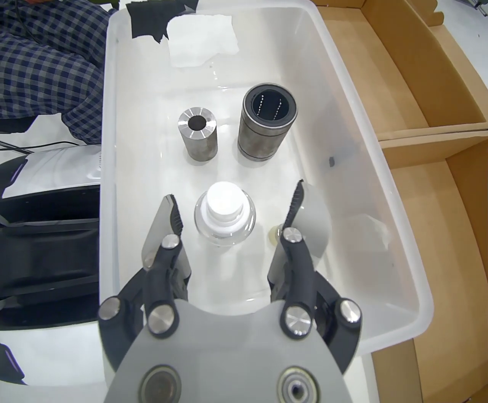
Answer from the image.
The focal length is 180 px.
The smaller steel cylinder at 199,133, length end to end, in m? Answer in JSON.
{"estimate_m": 0.059}
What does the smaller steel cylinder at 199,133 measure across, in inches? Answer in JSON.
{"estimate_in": 1.4}
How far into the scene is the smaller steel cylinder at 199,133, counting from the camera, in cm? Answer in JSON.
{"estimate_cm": 17.6}
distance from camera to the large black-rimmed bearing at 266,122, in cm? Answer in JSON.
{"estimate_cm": 16.0}
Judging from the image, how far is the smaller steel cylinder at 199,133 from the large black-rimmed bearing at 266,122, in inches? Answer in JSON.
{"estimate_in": 2.5}
